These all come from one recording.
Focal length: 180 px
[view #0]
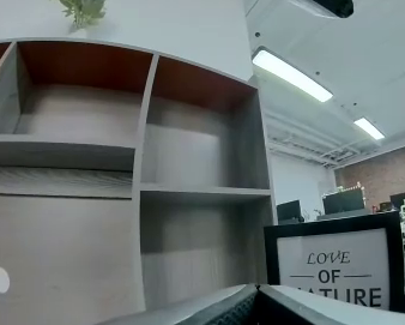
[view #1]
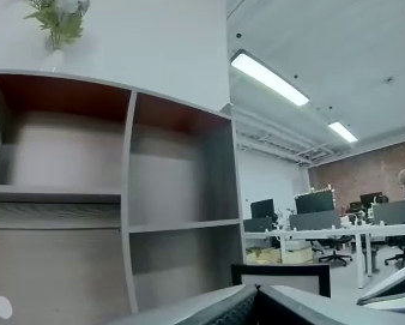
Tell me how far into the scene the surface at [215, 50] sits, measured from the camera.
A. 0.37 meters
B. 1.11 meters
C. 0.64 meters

B.

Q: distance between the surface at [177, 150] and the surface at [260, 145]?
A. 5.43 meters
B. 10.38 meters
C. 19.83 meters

A.

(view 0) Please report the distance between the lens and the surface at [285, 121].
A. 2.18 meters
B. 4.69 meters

B.

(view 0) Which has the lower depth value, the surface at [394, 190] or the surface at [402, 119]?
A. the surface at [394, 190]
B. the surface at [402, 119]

B.

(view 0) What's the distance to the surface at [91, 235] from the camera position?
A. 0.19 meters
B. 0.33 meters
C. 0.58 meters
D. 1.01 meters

C.

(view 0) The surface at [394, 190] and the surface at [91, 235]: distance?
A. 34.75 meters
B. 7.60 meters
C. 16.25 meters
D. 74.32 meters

B.

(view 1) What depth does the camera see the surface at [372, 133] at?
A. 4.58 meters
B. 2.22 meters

A.

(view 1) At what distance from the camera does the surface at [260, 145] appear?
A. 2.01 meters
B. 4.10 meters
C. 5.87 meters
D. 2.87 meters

C.

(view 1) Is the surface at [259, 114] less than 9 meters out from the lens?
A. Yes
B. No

A.

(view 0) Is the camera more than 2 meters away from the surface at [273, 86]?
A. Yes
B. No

A.

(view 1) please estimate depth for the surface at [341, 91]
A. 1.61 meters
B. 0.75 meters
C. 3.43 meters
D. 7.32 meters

C.

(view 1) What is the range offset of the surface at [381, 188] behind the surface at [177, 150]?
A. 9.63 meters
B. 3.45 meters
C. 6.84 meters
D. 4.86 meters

B.

